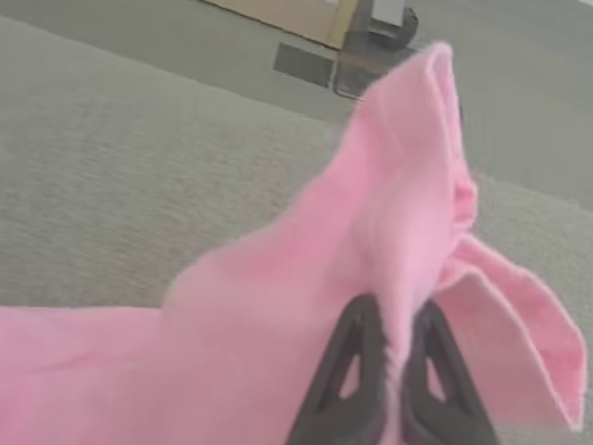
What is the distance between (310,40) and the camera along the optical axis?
2.806ft

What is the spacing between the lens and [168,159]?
0.928 ft

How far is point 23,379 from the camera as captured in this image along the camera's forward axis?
20.7 centimetres

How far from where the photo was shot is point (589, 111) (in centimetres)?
93.3

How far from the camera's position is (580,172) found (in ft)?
2.859

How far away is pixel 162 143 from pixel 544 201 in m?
0.198

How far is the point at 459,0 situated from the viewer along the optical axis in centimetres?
94.4

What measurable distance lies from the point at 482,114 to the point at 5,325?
0.770 m

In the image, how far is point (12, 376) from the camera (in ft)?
0.677

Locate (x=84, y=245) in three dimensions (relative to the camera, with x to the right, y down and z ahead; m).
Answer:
(-0.076, 0.009, 0.249)

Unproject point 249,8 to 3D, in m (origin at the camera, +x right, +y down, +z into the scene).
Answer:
(-0.054, -0.262, 0.826)

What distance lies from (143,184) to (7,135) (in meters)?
0.055

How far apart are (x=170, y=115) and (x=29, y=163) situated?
6.2 centimetres

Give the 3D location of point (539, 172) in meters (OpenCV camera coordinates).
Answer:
(0.328, -0.067, 0.855)

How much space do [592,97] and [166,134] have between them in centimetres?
83.7

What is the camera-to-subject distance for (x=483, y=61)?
3.042 ft

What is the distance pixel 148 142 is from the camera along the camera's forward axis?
0.938 ft
